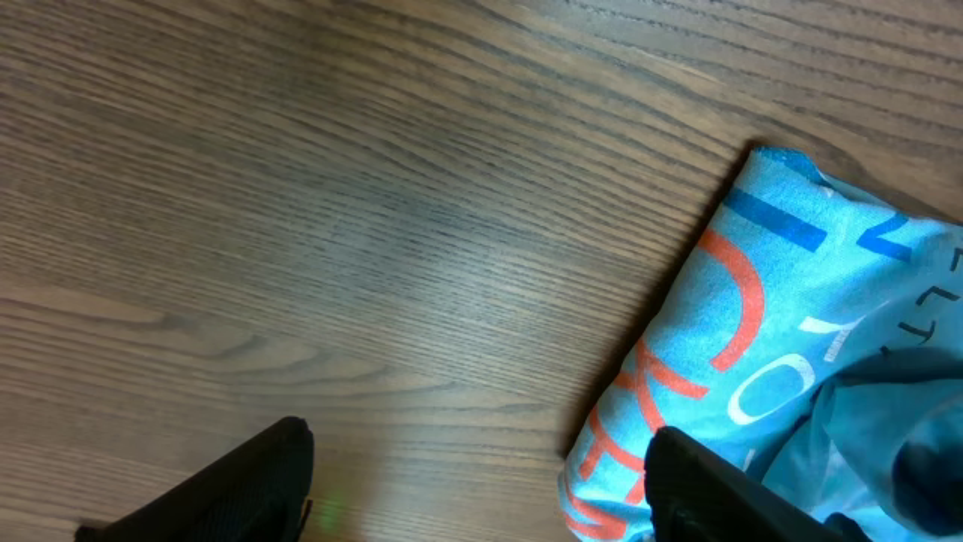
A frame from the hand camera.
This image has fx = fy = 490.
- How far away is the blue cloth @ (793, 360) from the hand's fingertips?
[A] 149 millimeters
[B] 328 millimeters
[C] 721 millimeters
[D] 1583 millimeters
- A
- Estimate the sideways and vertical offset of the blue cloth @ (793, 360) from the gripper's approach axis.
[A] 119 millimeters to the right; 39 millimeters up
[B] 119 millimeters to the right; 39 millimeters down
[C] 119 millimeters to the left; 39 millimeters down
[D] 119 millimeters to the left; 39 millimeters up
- B
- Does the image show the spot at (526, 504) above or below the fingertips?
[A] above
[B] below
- B
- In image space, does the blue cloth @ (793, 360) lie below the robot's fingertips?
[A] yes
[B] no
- B
